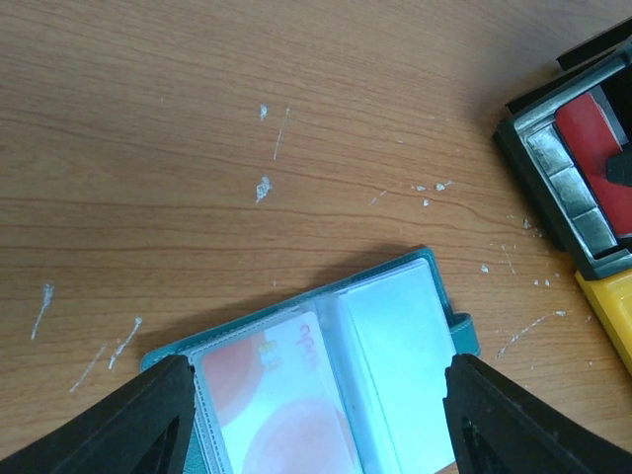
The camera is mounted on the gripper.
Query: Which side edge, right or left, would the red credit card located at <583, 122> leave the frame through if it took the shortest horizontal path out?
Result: right
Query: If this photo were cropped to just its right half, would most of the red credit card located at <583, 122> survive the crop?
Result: yes
